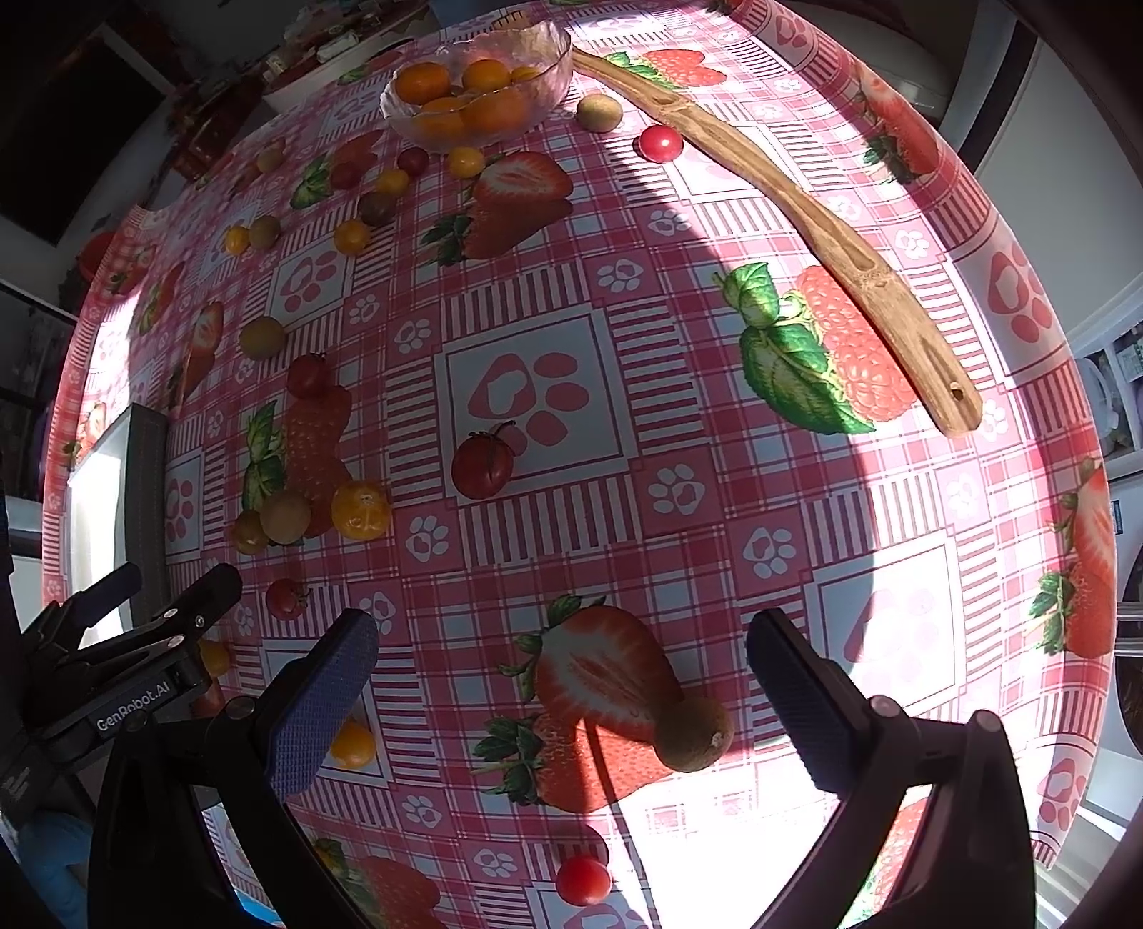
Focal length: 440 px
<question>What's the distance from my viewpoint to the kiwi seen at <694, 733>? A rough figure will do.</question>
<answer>12 centimeters</answer>
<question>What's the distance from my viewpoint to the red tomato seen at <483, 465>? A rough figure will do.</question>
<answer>15 centimeters</answer>
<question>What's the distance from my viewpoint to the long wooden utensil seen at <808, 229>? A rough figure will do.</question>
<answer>15 centimeters</answer>
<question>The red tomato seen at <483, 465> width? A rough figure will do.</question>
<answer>2 centimeters</answer>
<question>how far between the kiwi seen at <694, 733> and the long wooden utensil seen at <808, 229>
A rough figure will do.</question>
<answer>21 centimeters</answer>
